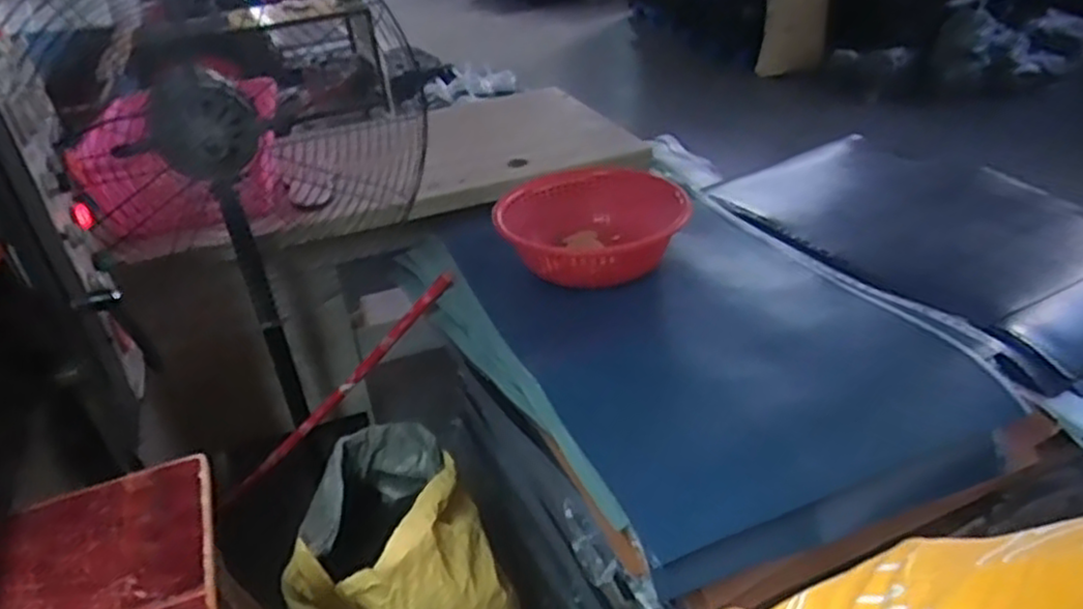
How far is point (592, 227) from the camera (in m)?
1.358
